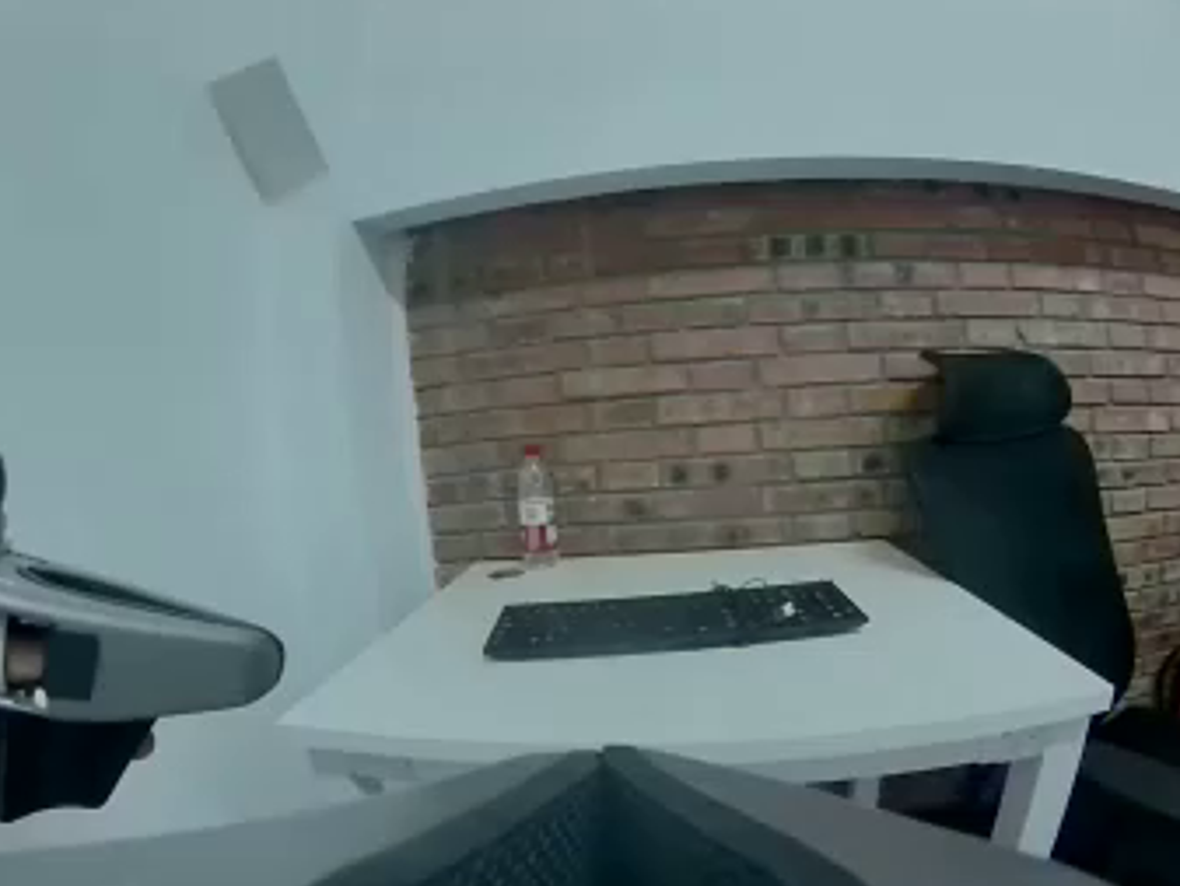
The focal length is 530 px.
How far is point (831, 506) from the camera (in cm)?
96.1
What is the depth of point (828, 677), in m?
0.49
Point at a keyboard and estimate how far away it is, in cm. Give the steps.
Position in the image: (674, 621)
Edges: (486, 638), (856, 605)
Apparent size = sqrt((856 - 486)^2 + (638 - 605)^2) = 371 px
True size ≈ 44.7 cm
Depth = focal length * true size / apparent size = 530 * 44.7 / 371 = 63.9 cm
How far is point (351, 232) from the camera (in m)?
0.83
